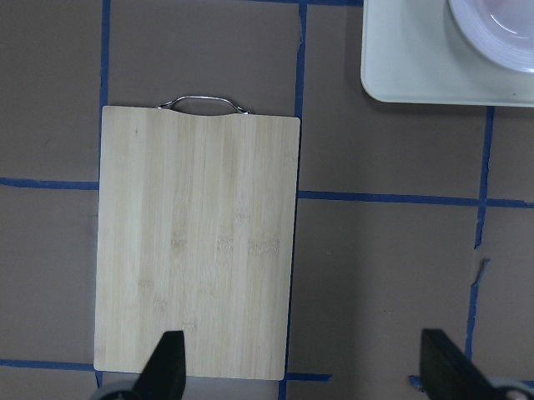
(1) how wide would u say the bamboo cutting board is
Reply in plain English.
Solution: Something like 9.6 in.
(2) If I drew a straight line from the bamboo cutting board at pixel (197, 204) to the white round plate at pixel (497, 27), how long would it be? Reply in plain English.
Solution: About 17.0 in apart.
